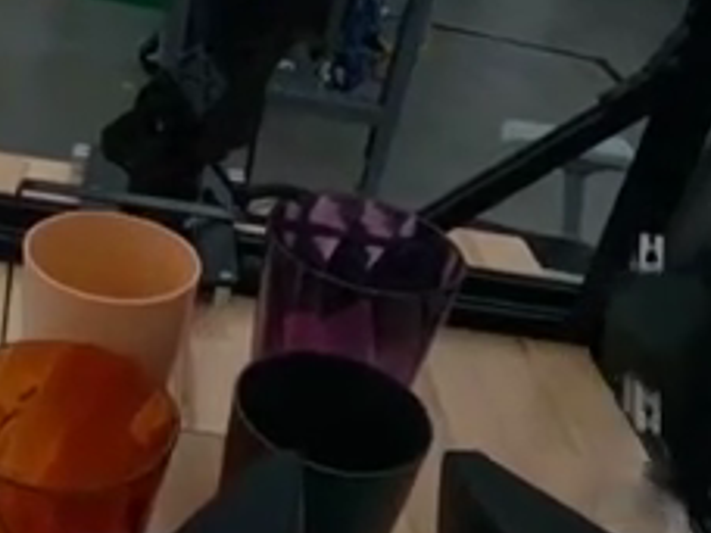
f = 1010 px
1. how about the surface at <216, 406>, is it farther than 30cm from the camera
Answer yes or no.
Yes.
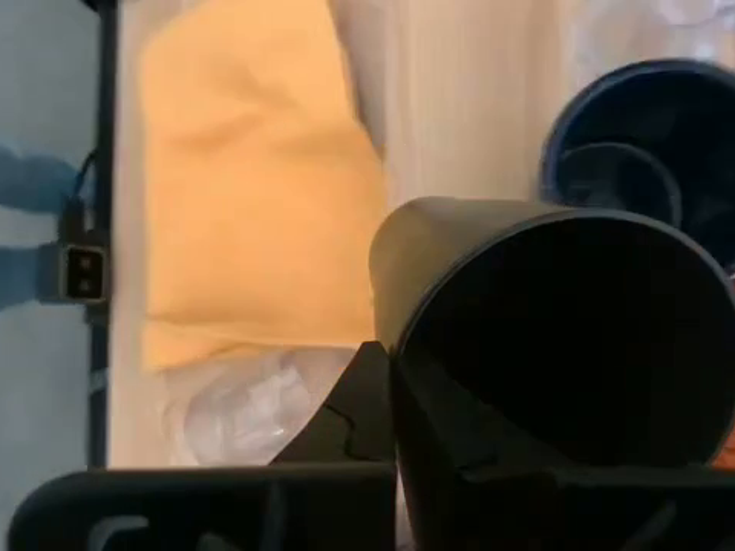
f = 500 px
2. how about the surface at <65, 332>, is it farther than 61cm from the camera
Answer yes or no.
No.
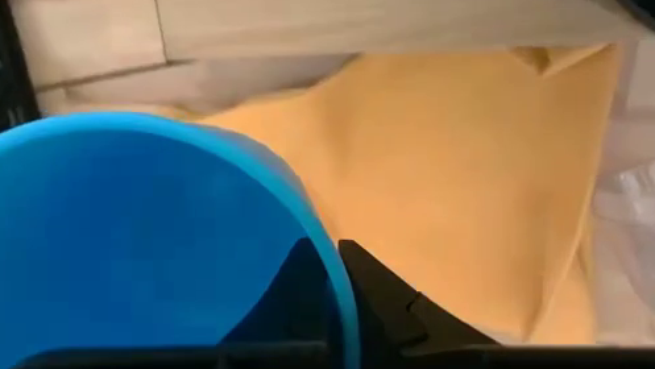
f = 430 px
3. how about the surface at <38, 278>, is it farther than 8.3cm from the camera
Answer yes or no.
Yes.
